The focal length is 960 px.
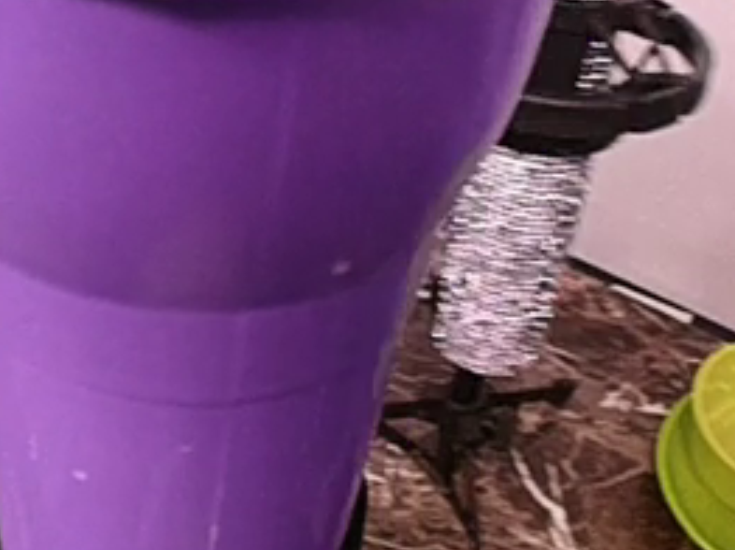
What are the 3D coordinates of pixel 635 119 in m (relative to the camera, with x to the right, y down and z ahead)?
(0.070, -0.038, 0.240)

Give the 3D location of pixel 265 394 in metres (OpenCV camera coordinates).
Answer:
(-0.007, 0.008, 0.065)

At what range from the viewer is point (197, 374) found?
0.062m

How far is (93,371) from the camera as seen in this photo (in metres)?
0.061

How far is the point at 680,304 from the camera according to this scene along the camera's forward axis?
677 millimetres

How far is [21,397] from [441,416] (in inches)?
16.52

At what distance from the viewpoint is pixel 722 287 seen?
0.649 m

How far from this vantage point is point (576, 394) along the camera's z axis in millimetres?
584

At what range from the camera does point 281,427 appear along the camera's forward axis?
0.068m

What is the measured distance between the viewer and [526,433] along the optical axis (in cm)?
55.7

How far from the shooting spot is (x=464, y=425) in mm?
464

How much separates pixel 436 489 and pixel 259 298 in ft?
1.570

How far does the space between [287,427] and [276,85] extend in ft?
0.095

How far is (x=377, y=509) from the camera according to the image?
0.507m

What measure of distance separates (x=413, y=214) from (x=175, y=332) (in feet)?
0.055

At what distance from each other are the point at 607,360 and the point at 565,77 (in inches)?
15.57

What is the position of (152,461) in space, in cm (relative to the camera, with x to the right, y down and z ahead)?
(-1.5, 1.3, 6.6)
